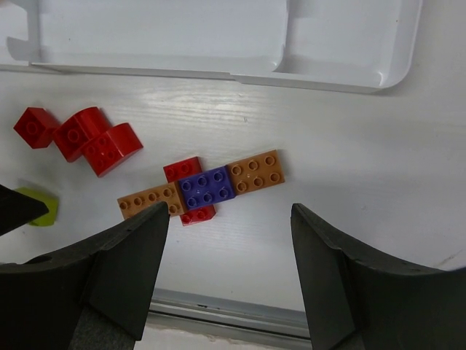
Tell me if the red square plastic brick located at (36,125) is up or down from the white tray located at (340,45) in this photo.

down

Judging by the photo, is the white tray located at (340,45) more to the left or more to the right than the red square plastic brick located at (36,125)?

right

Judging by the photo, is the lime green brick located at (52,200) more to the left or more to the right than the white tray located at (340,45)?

left

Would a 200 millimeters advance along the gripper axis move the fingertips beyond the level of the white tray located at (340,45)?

yep

